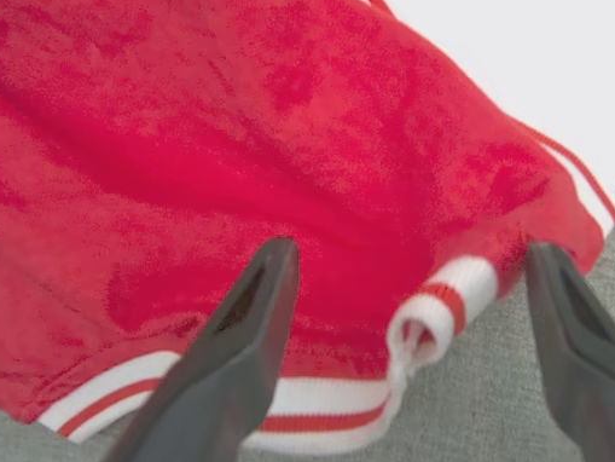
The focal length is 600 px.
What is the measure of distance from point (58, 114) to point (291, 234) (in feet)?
0.248

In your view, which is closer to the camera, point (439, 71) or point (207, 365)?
point (207, 365)

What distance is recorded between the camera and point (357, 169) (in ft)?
0.492

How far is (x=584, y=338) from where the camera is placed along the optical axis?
3.15 inches

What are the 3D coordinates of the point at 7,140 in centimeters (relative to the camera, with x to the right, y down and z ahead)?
(-8.5, -2.6, 17.9)

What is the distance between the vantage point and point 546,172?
0.128 meters

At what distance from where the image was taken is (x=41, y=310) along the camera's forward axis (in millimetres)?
181

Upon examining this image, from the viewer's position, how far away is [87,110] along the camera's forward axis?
0.173 m

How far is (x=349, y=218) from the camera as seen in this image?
155 millimetres

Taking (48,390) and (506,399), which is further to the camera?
(48,390)

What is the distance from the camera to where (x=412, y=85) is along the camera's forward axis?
0.471ft

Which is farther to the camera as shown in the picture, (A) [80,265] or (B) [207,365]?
(A) [80,265]

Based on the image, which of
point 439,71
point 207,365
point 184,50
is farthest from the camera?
point 184,50

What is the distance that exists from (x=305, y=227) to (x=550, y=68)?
0.259 feet

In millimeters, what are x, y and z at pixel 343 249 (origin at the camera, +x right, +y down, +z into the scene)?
(10, 5, 158)

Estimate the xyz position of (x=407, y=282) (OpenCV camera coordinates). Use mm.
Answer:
(26, 13, 151)

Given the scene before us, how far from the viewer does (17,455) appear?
193 mm

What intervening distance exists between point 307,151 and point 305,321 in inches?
1.74

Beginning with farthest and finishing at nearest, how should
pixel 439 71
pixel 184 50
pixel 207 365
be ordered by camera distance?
1. pixel 184 50
2. pixel 439 71
3. pixel 207 365

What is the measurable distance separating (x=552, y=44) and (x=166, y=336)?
13.1cm

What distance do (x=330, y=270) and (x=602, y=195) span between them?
0.074 metres

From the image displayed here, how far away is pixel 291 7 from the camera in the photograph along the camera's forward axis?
147mm
